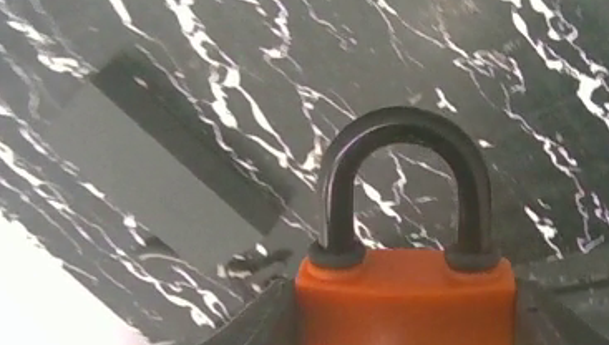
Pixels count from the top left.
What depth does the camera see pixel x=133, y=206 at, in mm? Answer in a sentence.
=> Pixel x=133, y=206 lies at roughly 575 mm from the camera.
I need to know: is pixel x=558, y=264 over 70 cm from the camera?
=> no
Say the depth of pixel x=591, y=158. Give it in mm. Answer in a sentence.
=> In camera coordinates, pixel x=591, y=158 has a depth of 380 mm.
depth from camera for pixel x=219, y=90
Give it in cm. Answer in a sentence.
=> In camera coordinates, pixel x=219, y=90 has a depth of 48.2 cm.
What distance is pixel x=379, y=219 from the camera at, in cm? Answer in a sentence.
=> The camera is separated from pixel x=379, y=219 by 49.5 cm.
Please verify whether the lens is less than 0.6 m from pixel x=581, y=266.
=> yes
